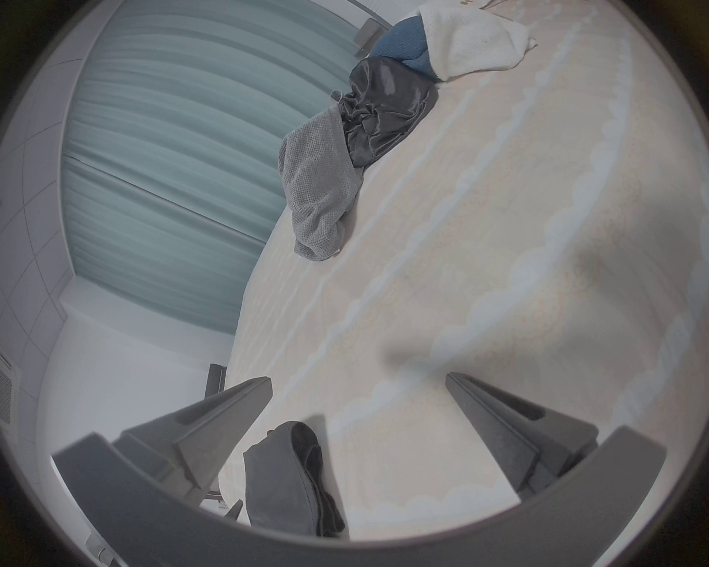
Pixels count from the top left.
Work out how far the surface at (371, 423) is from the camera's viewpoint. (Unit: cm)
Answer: 11.5 cm
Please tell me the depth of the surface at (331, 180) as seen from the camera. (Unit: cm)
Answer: 24.1 cm
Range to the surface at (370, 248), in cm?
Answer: 18.7 cm
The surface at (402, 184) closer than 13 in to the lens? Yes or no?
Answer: yes
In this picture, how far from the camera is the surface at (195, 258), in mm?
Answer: 1422 mm
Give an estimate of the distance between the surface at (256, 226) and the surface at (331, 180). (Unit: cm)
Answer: 139.9 cm
